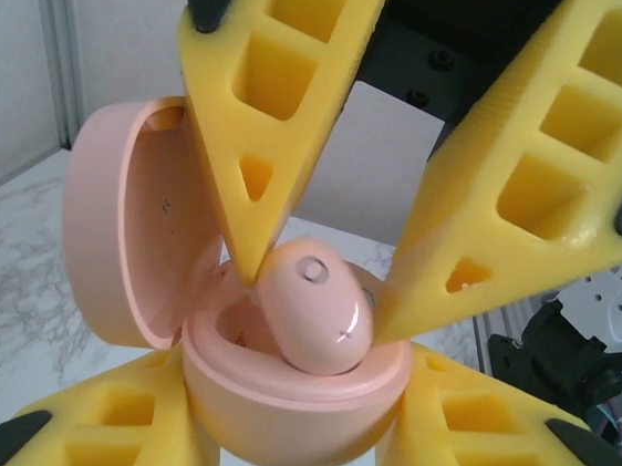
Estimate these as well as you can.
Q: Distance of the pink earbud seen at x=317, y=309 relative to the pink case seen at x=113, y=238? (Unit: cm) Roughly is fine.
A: Measured point to point, the pink case seen at x=113, y=238 and the pink earbud seen at x=317, y=309 are 3cm apart.
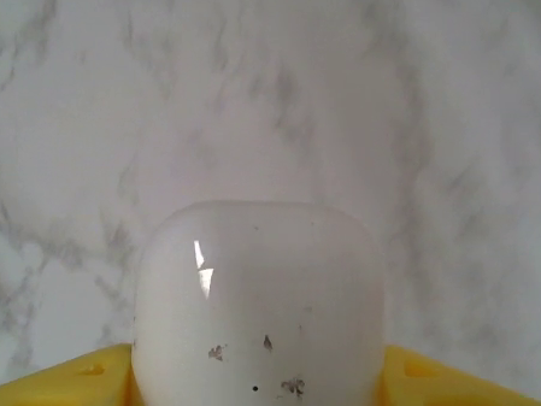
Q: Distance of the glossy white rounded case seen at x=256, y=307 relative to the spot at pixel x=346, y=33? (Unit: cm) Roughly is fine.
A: Measured point to point, the spot at pixel x=346, y=33 and the glossy white rounded case seen at x=256, y=307 are 38cm apart.
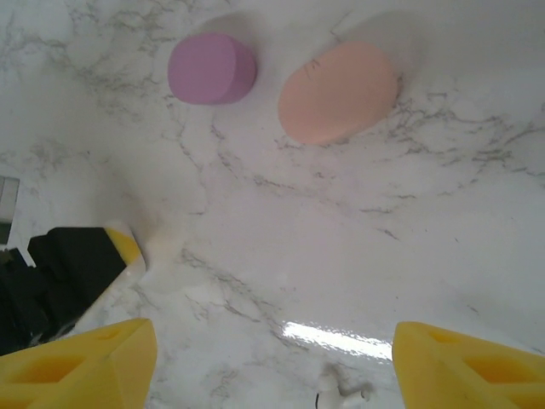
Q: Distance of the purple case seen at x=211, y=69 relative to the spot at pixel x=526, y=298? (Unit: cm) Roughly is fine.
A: Measured point to point, the spot at pixel x=526, y=298 and the purple case seen at x=211, y=69 are 20cm apart.
